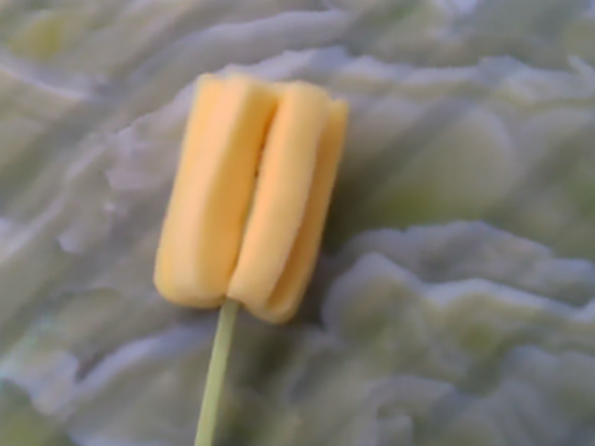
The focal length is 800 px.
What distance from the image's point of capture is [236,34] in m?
0.28

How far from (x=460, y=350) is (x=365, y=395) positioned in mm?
37

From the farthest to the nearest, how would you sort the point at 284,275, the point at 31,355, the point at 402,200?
the point at 402,200
the point at 31,355
the point at 284,275

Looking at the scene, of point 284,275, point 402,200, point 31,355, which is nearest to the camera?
point 284,275

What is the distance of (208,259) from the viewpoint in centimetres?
23.8

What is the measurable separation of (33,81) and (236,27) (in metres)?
0.07

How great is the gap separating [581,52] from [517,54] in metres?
0.02

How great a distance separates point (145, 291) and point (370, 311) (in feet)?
0.26

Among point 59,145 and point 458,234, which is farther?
point 458,234

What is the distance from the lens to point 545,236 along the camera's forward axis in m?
0.29

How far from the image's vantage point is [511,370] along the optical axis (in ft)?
0.95

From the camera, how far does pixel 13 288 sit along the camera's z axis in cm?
26.5

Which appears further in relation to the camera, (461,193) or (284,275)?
(461,193)

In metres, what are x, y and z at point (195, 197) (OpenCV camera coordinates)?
(-0.030, -0.008, 0.238)

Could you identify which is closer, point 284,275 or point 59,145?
point 284,275

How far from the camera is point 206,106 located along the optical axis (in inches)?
9.58

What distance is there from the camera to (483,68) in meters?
0.29

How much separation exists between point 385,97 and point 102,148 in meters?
0.10

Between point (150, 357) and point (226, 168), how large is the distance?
0.08 metres

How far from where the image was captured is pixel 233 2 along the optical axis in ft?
0.91

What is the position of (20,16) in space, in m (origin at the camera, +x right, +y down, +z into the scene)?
(-0.093, -0.069, 0.266)

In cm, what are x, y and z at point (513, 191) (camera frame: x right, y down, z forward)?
(7.5, -1.1, 29.2)

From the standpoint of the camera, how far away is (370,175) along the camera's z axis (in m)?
0.28
